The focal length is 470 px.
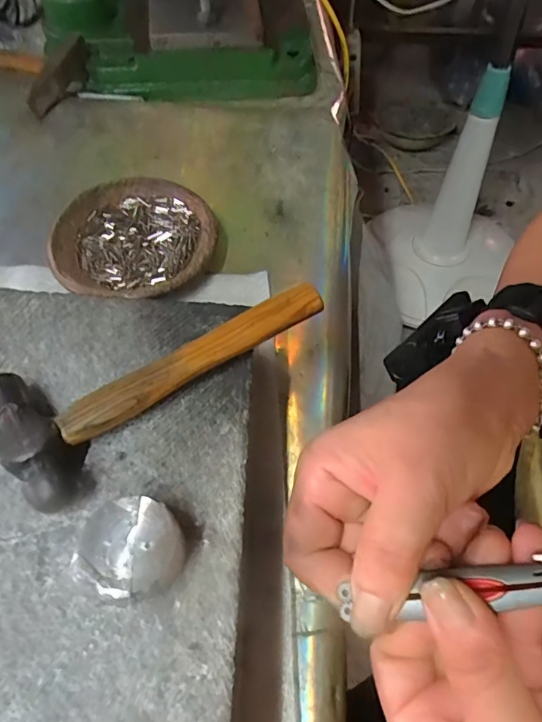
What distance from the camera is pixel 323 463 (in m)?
0.187

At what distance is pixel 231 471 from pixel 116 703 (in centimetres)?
8.9

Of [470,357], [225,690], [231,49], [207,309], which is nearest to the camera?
[225,690]

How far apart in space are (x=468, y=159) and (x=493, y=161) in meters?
0.513

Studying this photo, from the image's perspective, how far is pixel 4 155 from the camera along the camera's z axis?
0.408 meters

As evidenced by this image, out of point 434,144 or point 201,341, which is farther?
point 434,144

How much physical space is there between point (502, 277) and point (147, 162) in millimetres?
289

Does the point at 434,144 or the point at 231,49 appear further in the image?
the point at 434,144

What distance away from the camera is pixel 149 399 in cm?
20.5

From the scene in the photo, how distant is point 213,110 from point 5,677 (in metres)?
0.444

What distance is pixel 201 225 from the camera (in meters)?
0.339

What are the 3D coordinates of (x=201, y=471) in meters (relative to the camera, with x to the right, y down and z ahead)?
(-0.030, 0.048, 0.201)

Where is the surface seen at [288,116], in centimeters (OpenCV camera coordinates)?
(1.7, -22.0, 43.4)

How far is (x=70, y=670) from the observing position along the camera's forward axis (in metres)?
0.163

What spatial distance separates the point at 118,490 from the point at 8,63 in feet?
1.459

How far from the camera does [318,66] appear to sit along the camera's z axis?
0.493m

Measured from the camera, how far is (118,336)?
237mm

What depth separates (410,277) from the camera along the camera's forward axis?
0.955m

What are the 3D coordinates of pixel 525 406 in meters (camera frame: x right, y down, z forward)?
(0.112, 0.020, 0.202)

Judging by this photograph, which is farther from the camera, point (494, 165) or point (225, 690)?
point (494, 165)

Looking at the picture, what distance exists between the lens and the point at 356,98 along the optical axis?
1.120 metres

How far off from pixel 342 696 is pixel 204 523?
11.3 centimetres

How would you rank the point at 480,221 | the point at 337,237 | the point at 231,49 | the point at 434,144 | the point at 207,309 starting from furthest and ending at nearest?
the point at 434,144
the point at 480,221
the point at 231,49
the point at 337,237
the point at 207,309
